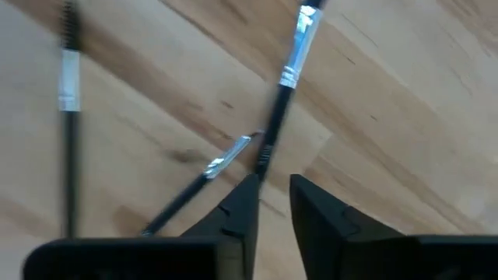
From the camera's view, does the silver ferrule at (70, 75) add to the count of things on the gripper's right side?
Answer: no
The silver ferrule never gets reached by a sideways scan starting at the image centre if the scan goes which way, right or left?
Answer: right
